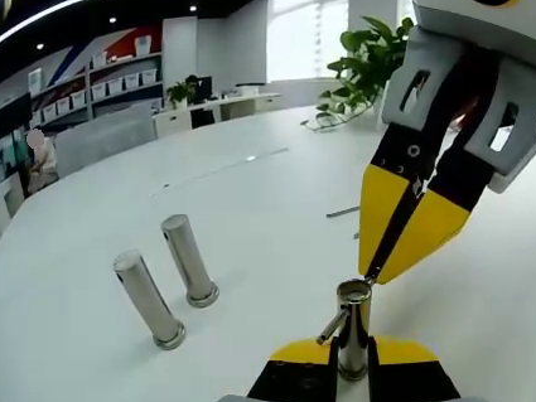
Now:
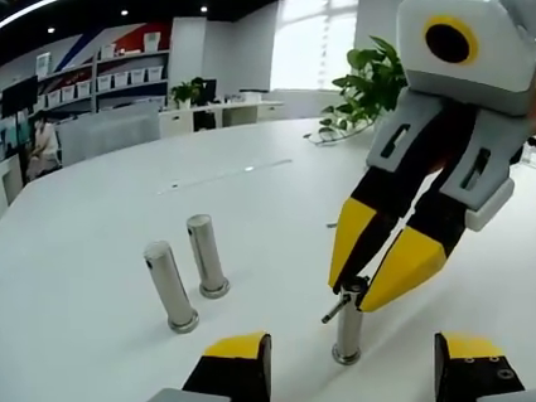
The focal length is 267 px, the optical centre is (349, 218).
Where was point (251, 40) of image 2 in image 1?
[243, 35]
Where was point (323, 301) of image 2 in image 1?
[325, 305]
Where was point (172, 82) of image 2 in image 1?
[166, 83]
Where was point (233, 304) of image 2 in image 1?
[224, 312]
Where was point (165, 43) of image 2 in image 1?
[157, 46]
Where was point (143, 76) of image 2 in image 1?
[137, 80]
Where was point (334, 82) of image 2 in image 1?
[330, 66]
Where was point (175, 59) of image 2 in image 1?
[168, 61]
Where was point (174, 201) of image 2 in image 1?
[165, 201]
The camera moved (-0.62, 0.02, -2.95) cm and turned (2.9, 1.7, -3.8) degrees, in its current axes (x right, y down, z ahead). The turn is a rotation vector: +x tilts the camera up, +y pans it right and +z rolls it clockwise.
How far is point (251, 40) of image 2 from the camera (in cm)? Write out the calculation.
Match in image 1: (243, 35)
Lens distortion: too large to triangulate
Depth ~ 399.2 cm
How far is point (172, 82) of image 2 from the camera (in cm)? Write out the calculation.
Match in image 1: (166, 83)
Lens distortion: too large to triangulate
Depth ~ 379.0 cm
